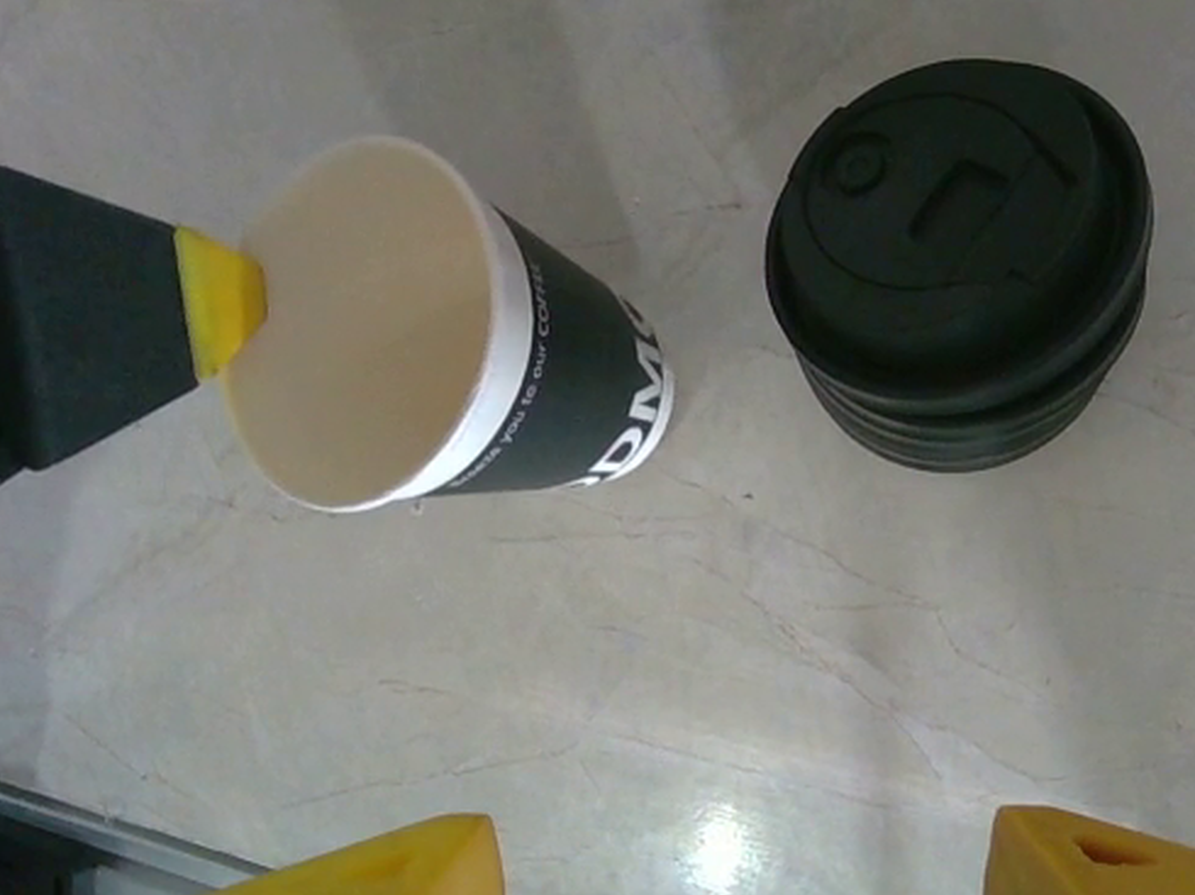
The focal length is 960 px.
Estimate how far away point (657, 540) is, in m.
0.329
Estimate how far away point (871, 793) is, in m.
0.316
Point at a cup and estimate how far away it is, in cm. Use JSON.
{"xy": [435, 354], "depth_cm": 22.2}
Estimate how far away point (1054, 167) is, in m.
0.201
